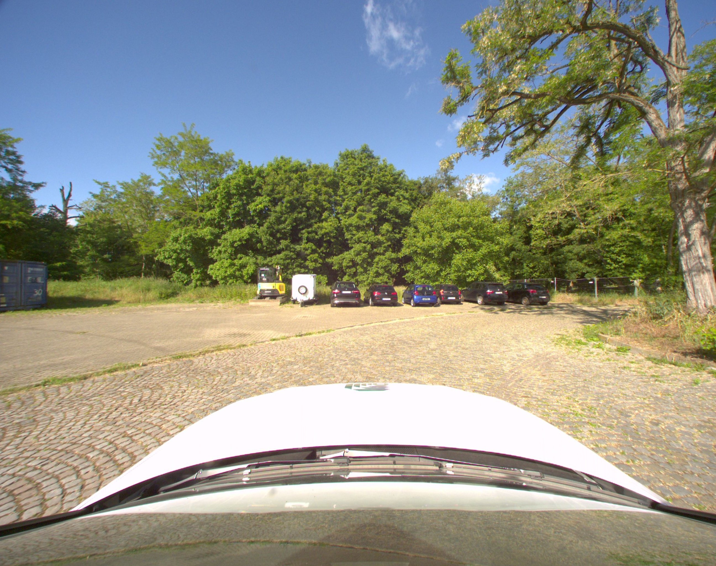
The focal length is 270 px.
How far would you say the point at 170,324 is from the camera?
10.0 meters

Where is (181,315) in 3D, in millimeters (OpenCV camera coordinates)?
(-8544, 1601, 12624)

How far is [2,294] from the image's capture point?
517 inches

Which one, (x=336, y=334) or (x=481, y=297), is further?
(x=481, y=297)

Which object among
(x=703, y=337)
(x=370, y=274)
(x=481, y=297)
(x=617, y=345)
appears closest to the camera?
(x=703, y=337)

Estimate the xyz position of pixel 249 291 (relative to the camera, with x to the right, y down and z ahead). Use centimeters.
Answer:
(-888, 80, 2096)

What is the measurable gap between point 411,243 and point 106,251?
53.3m

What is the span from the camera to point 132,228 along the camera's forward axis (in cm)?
3235

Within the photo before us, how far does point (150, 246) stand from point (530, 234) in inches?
2116

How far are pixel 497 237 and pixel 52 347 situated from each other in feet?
92.2

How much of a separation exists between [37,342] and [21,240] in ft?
90.4

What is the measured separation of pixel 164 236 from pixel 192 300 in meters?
18.1

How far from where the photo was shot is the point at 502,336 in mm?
7731

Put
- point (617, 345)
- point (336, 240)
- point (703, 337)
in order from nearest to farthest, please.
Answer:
point (703, 337) → point (617, 345) → point (336, 240)

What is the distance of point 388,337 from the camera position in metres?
7.40

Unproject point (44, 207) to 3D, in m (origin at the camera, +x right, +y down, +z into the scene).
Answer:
(-27.36, -6.28, 23.00)

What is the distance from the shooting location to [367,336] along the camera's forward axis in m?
7.54

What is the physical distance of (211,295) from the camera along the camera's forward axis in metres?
20.6

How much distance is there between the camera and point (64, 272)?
82.0 ft

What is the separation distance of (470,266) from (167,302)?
25.2m

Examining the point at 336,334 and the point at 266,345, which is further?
the point at 336,334

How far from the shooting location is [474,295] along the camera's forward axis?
1994 centimetres

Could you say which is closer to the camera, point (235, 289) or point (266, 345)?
point (266, 345)
